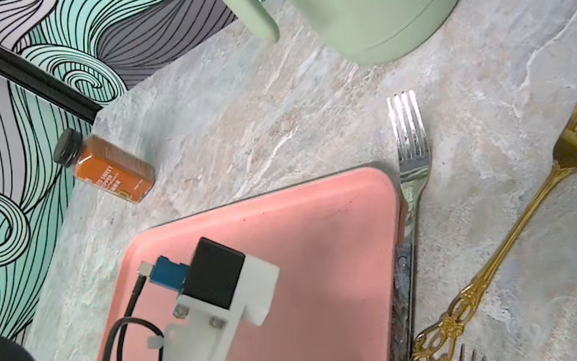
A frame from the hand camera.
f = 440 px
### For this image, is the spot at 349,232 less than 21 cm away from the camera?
No.

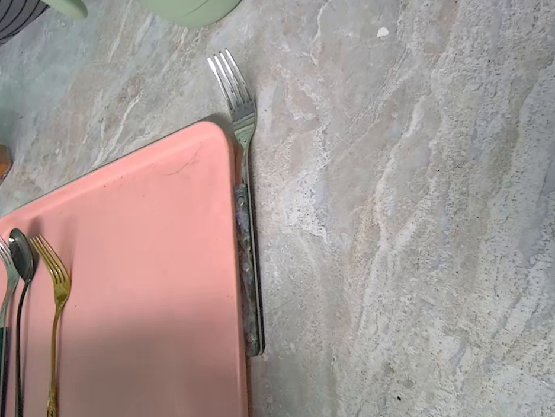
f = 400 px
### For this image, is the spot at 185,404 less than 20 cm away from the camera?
No.

